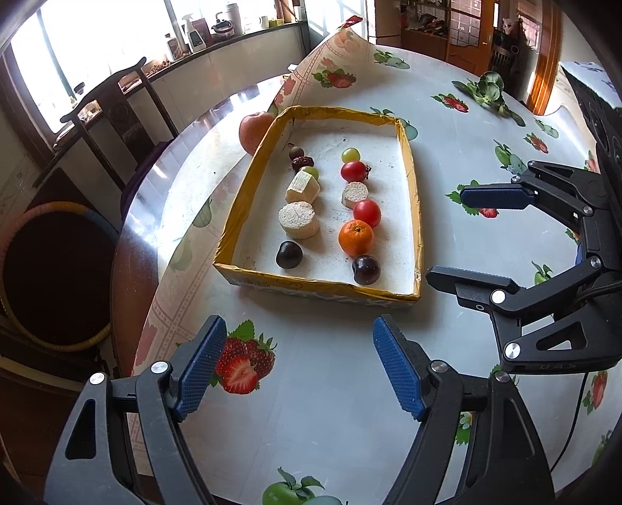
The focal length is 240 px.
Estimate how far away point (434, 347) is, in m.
0.179
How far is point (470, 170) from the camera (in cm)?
28.7
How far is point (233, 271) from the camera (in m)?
0.195
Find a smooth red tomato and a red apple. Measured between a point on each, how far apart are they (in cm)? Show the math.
Smooth red tomato: pixel (366, 211), depth ≈ 23.3 cm
Red apple: pixel (253, 127), depth ≈ 30.6 cm
Gap in the image plane ≈ 19.3 cm
Depth gap = 30.6 - 23.3 = 7.3 cm
Total distance = √(gap in the image plane² + depth gap²) = √(19.3² + 7.3²) = 20.6 cm
